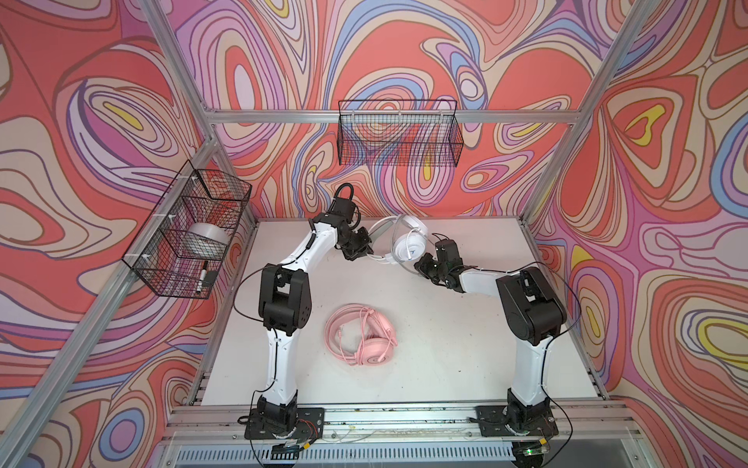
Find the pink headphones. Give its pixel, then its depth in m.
(378, 344), 0.794 m
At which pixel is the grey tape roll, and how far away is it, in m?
(215, 233), 0.751 m
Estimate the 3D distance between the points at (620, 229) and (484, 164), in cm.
48.5
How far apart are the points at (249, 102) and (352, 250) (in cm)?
57.6
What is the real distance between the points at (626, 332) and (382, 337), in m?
0.659
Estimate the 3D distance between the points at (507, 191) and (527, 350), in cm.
80.8
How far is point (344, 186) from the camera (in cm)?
84.6
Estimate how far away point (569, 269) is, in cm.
100.6
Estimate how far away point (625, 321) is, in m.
0.772
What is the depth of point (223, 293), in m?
1.032
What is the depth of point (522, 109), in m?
0.945
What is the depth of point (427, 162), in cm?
109.0
